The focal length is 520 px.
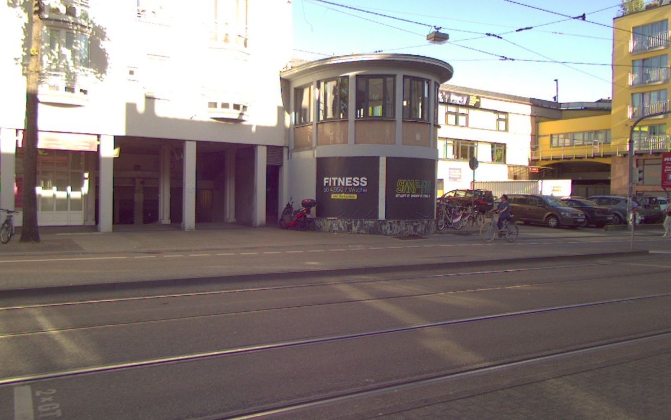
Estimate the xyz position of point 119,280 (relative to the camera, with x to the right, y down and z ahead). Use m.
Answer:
(-3.48, 1.10, 8.11)

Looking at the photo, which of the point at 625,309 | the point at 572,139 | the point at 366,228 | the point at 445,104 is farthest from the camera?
the point at 572,139

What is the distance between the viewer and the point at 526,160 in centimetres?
5609

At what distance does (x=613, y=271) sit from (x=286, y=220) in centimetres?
1271

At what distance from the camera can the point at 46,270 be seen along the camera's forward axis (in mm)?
8678

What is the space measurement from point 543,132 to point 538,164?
325 centimetres

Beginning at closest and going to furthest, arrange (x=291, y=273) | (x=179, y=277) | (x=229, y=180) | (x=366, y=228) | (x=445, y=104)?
(x=179, y=277)
(x=291, y=273)
(x=366, y=228)
(x=229, y=180)
(x=445, y=104)

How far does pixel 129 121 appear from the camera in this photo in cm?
1890

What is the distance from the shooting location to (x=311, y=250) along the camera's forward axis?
1399 centimetres

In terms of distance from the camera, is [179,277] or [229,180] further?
[229,180]

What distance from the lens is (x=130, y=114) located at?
1889 centimetres

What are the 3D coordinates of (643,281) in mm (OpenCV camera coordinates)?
(5695, 1265, 10641)

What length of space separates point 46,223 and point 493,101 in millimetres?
43696

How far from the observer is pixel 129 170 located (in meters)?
25.8

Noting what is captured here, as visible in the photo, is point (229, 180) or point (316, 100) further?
point (229, 180)

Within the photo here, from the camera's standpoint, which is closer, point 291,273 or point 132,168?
point 291,273

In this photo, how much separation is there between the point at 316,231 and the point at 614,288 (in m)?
11.7

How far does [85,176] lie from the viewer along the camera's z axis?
20593 mm

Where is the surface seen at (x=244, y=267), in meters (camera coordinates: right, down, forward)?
(-1.70, 1.03, 9.59)

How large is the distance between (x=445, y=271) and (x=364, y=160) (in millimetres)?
10051

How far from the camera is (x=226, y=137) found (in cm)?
2140

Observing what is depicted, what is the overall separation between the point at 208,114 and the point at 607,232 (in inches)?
703

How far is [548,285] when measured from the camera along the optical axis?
9.81 meters
